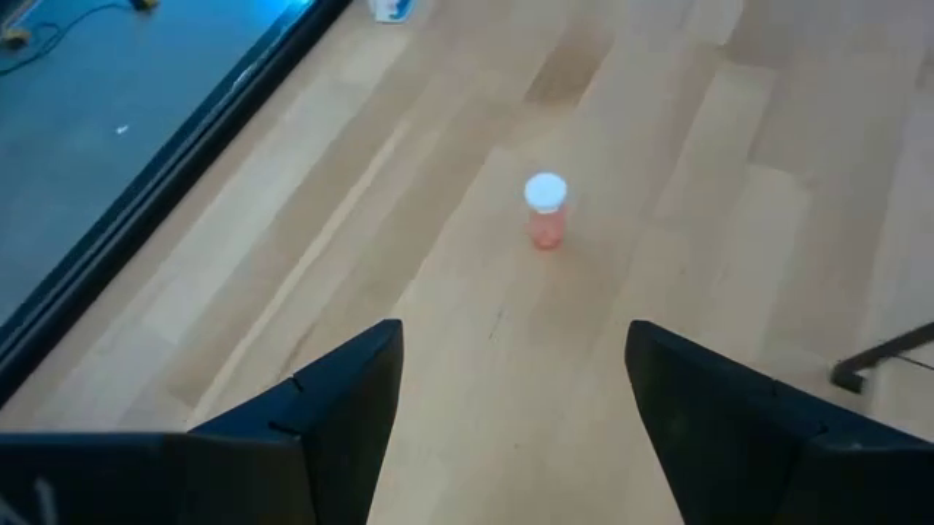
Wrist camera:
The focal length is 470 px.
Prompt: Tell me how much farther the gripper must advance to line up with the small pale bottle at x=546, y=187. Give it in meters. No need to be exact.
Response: 0.21 meters

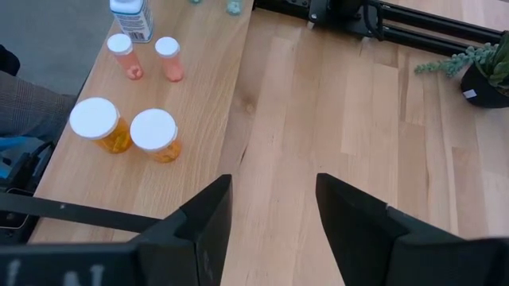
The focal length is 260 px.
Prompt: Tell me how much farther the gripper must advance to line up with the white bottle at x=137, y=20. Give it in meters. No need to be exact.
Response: 0.26 meters

